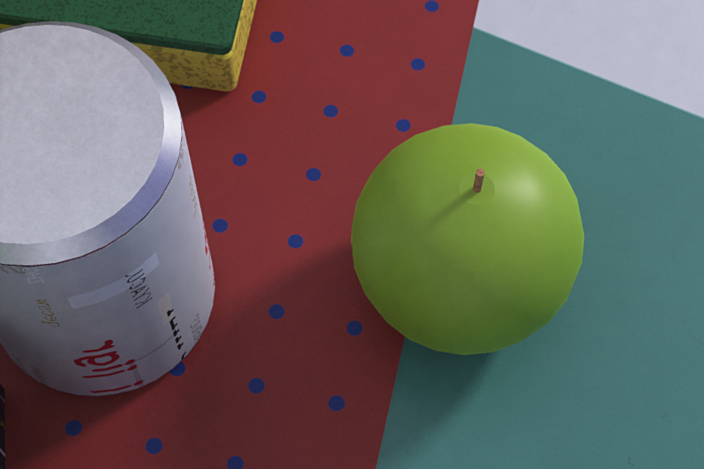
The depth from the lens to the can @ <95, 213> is 324 millimetres.
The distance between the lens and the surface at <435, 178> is 380 millimetres.
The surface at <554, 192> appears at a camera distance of 385 millimetres.
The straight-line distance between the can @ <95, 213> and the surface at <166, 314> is 66 millimetres.
